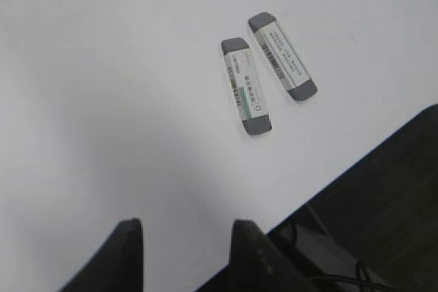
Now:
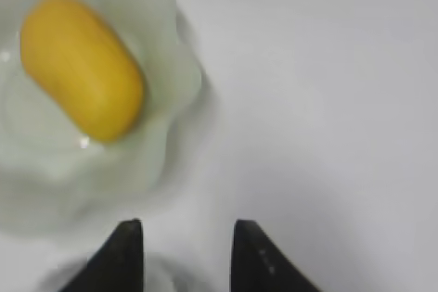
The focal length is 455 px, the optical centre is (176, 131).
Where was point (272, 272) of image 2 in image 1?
on the gripper
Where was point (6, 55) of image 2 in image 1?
out of view
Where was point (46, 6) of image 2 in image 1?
out of view
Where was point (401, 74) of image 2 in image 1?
out of view
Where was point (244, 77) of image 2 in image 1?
out of view
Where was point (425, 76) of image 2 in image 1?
out of view
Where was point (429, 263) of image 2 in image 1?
[149, 45]
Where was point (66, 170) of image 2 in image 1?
out of view
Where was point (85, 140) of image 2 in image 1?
out of view
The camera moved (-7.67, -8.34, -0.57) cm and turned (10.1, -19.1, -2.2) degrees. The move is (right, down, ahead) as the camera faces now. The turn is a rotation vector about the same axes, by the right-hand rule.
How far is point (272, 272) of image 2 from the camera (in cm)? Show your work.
Same point in image 1: it moves with the camera, so can't triangulate
Estimated depth ≈ 9.0 cm
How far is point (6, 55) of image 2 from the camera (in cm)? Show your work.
Same point in image 1: out of view, so can't triangulate
Estimated depth ≈ 35.3 cm
